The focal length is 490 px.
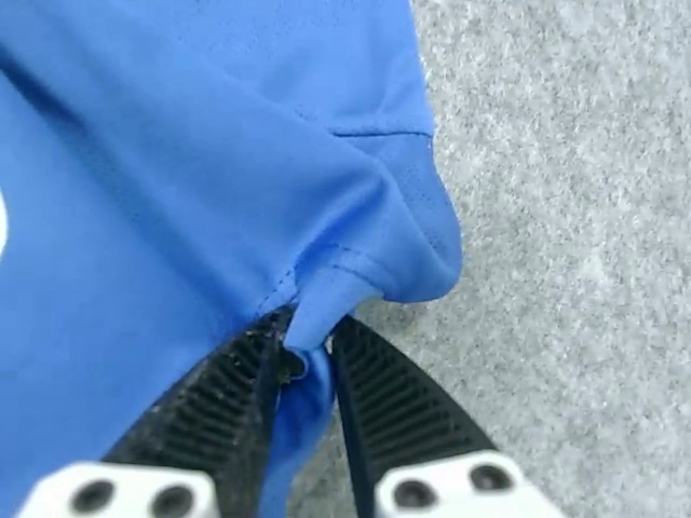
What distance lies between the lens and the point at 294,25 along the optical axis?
12.4 centimetres

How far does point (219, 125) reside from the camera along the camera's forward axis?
0.12 metres

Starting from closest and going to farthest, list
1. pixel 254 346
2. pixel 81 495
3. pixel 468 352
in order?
1. pixel 81 495
2. pixel 254 346
3. pixel 468 352

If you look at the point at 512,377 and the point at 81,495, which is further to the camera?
the point at 512,377

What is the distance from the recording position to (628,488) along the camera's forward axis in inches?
7.14

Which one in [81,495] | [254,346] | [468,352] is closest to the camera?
[81,495]

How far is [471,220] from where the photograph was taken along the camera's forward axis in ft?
0.49

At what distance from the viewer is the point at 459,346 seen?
0.15m

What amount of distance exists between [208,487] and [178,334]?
0.06 m

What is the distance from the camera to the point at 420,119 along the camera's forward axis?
13.0cm

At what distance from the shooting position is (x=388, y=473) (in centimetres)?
8.0

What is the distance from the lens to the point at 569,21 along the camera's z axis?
16.1cm

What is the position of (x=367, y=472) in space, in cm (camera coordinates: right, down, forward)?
(0.5, 3.7, 8.2)

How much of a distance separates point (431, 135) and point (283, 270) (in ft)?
0.18

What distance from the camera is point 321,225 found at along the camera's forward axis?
0.414ft

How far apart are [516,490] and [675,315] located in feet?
0.51

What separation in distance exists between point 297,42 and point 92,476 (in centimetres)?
10.4

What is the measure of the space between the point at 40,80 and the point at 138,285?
0.170 feet

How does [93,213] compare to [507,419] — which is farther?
[507,419]

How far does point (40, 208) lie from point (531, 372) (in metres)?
0.15

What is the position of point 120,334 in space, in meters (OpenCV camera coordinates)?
(-0.054, 0.020, 0.122)

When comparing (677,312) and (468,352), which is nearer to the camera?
(468,352)

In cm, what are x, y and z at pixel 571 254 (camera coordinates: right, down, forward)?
(7.9, 0.0, 16.8)
